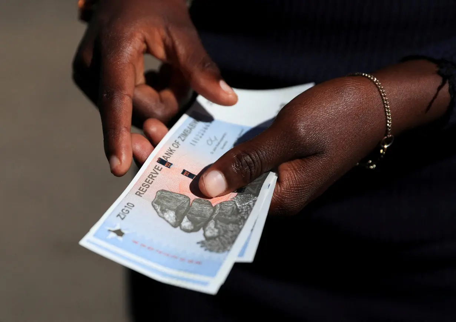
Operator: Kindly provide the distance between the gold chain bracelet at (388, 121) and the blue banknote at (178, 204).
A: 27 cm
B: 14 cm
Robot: B
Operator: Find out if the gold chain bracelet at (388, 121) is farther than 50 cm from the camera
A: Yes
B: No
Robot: B
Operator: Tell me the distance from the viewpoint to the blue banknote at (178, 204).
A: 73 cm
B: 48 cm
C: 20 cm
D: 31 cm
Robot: D
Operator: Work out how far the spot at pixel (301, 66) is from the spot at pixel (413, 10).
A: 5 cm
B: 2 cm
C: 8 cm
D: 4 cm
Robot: C
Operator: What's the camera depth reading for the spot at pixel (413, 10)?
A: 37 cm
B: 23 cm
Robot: A
